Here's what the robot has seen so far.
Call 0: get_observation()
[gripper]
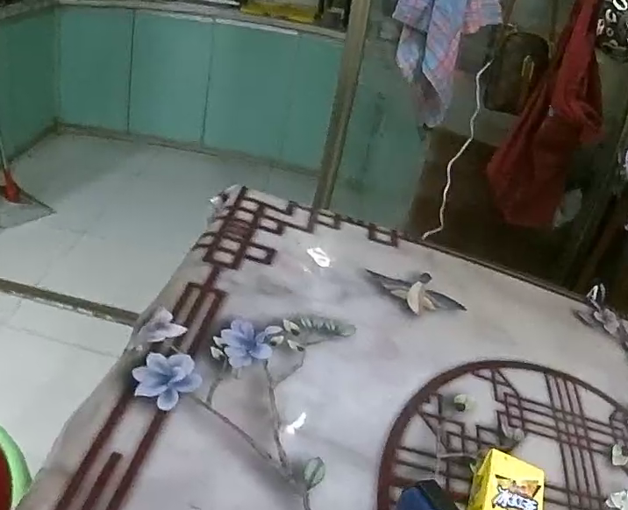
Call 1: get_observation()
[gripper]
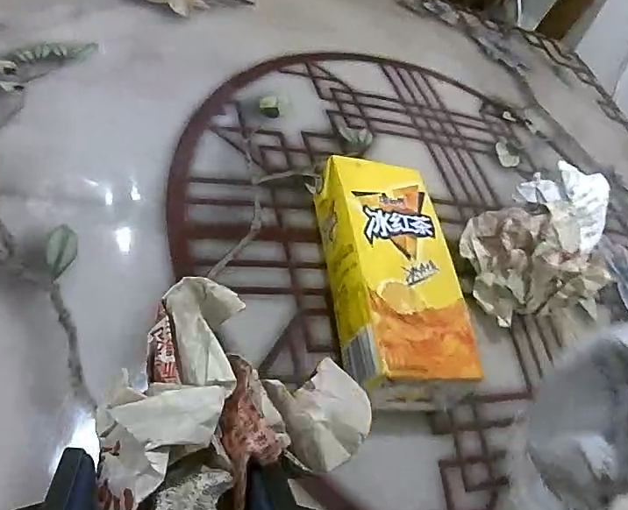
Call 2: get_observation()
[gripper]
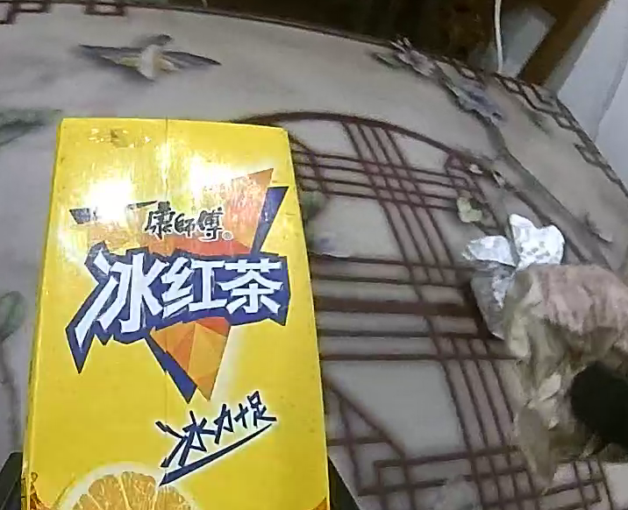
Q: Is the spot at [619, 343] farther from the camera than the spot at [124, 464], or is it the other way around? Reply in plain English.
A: The more distant is the spot at [619, 343].
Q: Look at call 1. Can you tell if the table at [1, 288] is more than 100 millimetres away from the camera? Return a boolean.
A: True
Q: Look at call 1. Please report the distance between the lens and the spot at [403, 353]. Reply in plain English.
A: Close to 225 millimetres.
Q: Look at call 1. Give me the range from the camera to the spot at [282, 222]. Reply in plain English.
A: Somewhere near 299 millimetres.
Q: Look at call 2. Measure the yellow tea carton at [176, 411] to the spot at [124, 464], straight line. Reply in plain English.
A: Best guess: 14 millimetres.
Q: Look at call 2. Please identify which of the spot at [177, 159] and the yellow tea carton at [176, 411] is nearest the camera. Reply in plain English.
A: The yellow tea carton at [176, 411], it seems.
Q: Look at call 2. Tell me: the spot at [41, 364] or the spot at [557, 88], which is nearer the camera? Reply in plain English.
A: Should be the spot at [41, 364].
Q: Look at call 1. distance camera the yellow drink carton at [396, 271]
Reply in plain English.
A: Roughly 254 millimetres from the viewpoint.
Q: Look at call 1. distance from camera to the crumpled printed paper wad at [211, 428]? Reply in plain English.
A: Looks like 102 millimetres.
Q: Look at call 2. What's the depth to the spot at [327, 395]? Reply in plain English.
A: Close to 282 millimetres.
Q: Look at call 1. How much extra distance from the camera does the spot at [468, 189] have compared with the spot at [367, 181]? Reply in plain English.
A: About 99 millimetres.
